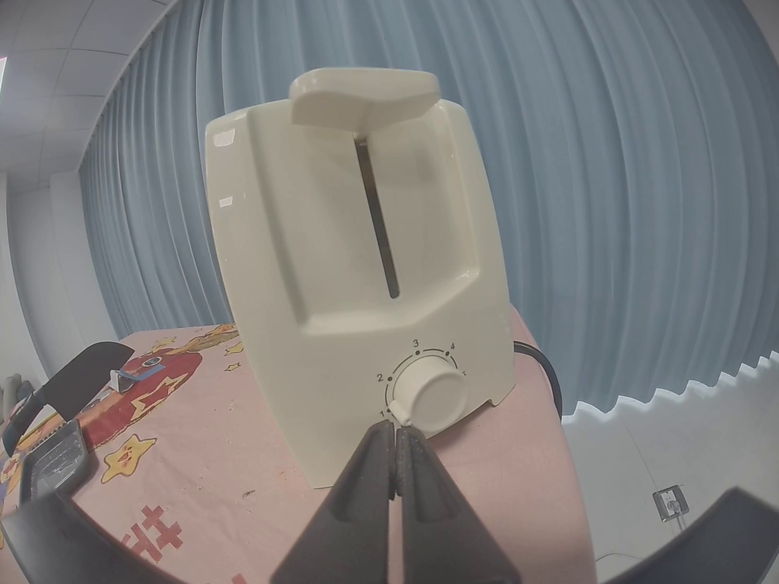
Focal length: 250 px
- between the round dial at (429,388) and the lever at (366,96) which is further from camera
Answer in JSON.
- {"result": "round dial"}
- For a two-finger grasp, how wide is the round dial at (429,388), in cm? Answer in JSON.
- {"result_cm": 3.0}
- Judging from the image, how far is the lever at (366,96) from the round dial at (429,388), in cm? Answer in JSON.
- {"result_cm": 9.5}
